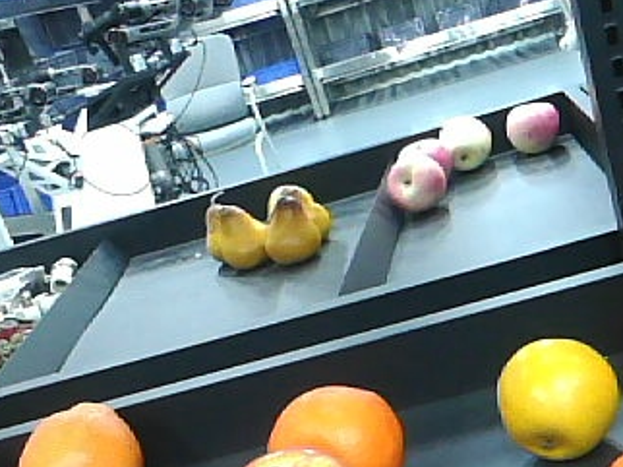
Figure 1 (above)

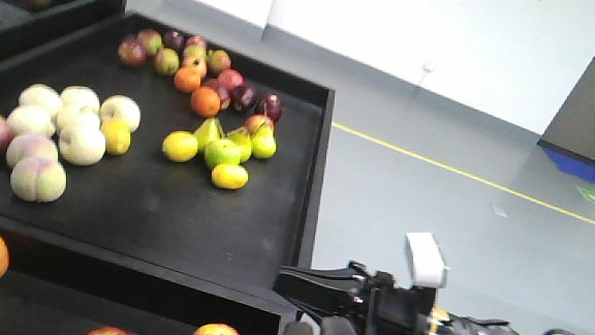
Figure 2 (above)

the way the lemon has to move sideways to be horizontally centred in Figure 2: right.
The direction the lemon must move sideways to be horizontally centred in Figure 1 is left.
